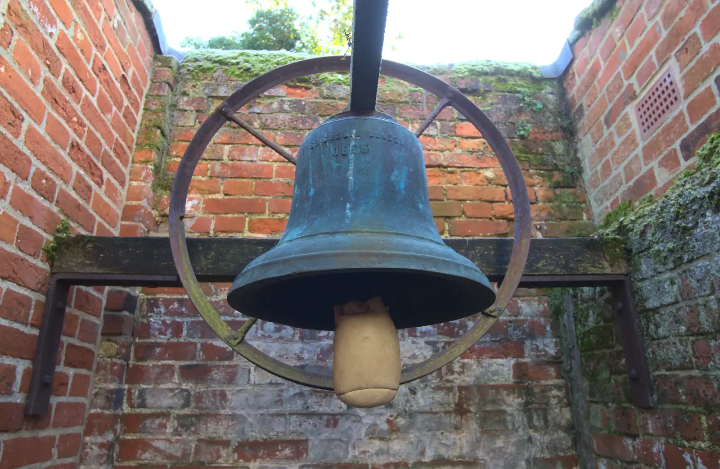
How long is the weathered brick at [272, 450] at its longest point? In feet, please. Just the number.

0.7

Any idea how far the rusty iron wheel at [325, 68] is from the weathered brick at [272, 450]? In feet, please. Just the number.

3.6

the depth at the rusty iron wheel? In feet, please. Just the number.

5.5

